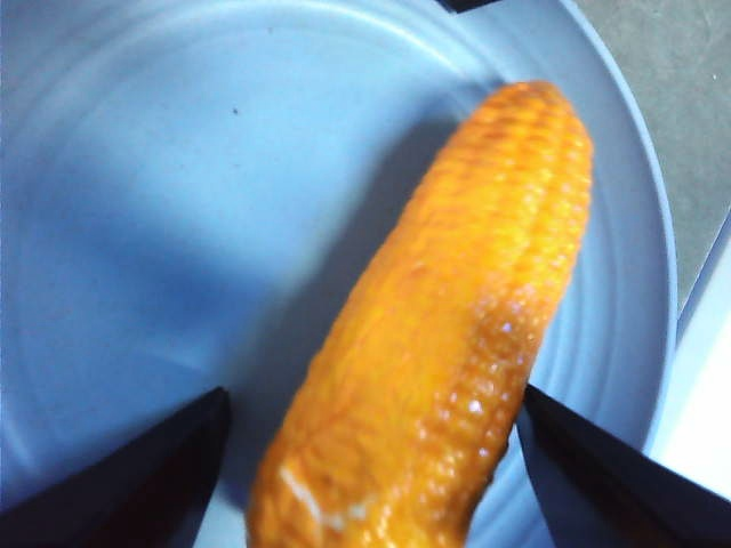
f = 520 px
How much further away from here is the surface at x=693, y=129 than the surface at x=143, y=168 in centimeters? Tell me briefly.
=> Looks like 18.6cm.
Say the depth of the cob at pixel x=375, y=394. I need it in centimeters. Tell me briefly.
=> Estimated at 10.1cm.
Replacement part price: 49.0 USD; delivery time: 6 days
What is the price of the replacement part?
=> 49.0 USD
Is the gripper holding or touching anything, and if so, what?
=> It looks like the corn cob
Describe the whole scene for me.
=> A yellow-orange ear of corn lies across a round blue plate, seen from close above. Two dark gripper fingers come in from the lower corners, on either side of the corn. A grey surface shows beyond the plate at the upper right, with something white along the right edge.
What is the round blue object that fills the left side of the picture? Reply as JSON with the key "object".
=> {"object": "plate"}
